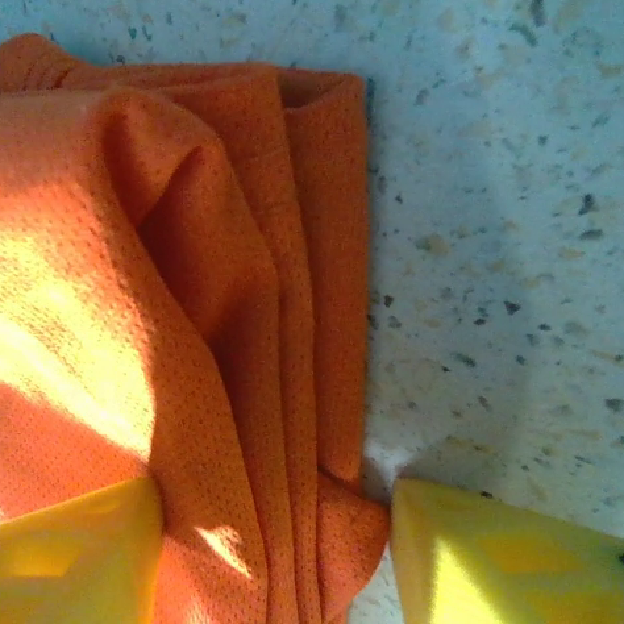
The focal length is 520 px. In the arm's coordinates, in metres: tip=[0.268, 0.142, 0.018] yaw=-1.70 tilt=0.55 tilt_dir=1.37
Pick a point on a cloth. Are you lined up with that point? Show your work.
Cloth: at (120, 288)
Where the gripper would land: (274, 504)
Error right in the image: about -0.011 m
Error up in the image: about 0.046 m
Image right, in the arm's axes = (cos(yaw), sin(yaw)) = (cos(-1.70), sin(-1.70)) = (-0.129, -0.992)
Image up, in the arm's axes = (-sin(yaw), cos(yaw)) = (0.992, -0.129)
Move = error right * image right + error up * image up = -0.011 * (-0.129, -0.992) + 0.046 * (0.992, -0.129) = (0.047, 0.005) m
New position = tip + move = (0.268, 0.142) + (0.047, 0.005) = (0.315, 0.147) m
Length of the move = sqrt(0.047^2 + 0.005^2) = 0.047 m
Lined up (within 0.02 m)? 0.047 >= 0.02, so no
